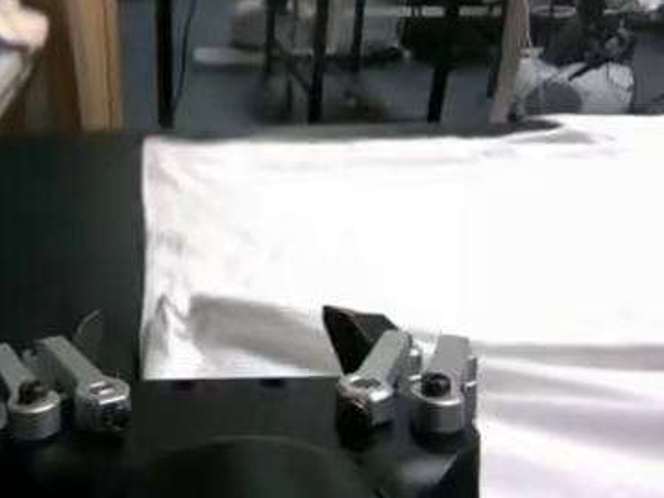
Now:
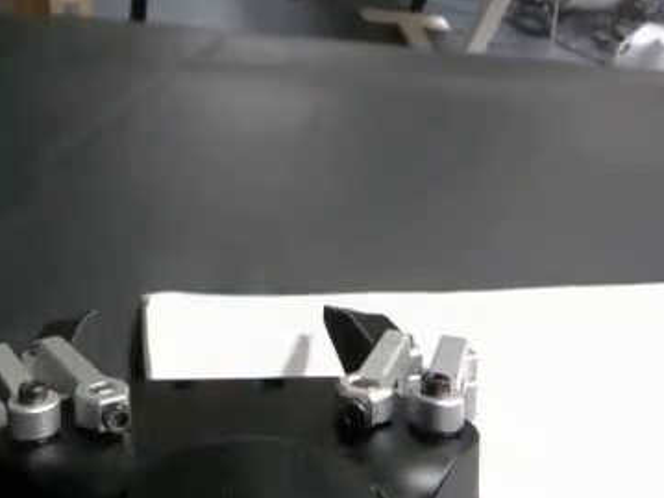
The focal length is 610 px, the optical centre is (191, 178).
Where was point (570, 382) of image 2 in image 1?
[465, 300]
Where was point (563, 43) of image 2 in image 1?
hidden
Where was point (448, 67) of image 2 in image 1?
[385, 132]
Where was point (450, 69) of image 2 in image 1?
[387, 133]
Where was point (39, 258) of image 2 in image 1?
[74, 257]
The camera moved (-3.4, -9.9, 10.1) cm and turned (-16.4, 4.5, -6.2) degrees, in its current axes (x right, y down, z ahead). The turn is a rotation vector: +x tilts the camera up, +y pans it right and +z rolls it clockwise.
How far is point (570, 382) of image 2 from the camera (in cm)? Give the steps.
Same point in image 1: (465, 300)
Lens distortion: small
With the camera's turn undone = (465, 300) rotated by (16.4, -4.5, 6.2) degrees = (399, 148)
Shift in y = 148 - 382 = -234 px
Pixels from centre = 148 - 178 = -30 px
Depth = (focal length · move down - pixels from centre · move ahead) / shift = (610 · (-9.9) - (-30) · 10.1) / (-234) = (-6039 - (-303)) / (-234) = -5736 / (-234) = 24.5 cm
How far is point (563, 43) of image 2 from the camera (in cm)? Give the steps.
Same point in image 1: hidden, so can't triangulate
Estimated depth ≈ 229.6 cm
